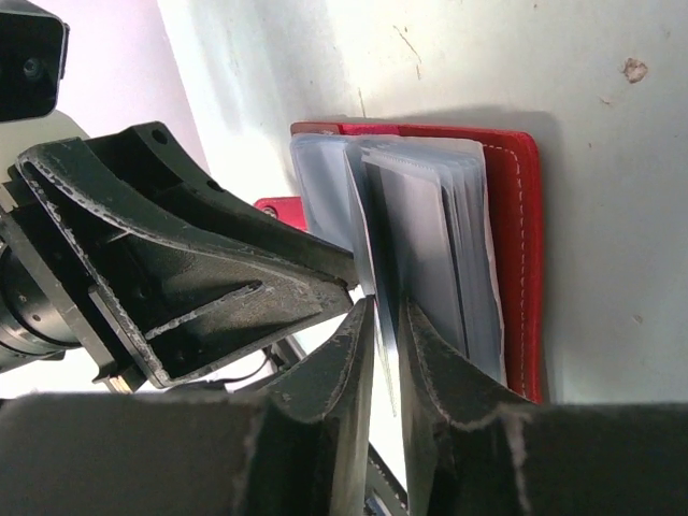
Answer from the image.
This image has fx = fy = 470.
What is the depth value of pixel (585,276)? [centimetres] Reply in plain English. Relative to the camera, pixel (585,276) sits at a depth of 9.5 cm.
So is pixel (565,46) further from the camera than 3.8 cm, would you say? Yep.
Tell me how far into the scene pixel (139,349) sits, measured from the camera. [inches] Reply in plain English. The distance between the lens and pixel (139,349) is 7.4 in.
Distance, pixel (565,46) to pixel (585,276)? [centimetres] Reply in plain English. The straight-line distance between pixel (565,46) and pixel (585,276) is 4.7 cm.
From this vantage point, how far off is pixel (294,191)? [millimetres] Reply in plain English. Pixel (294,191) lies at roughly 285 mm from the camera.
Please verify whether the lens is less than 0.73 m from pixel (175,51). Yep.
